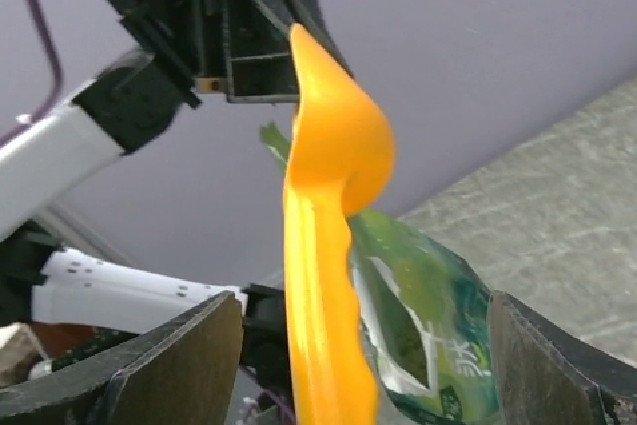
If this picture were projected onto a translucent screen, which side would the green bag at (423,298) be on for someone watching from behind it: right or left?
left
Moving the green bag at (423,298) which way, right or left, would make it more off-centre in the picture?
right
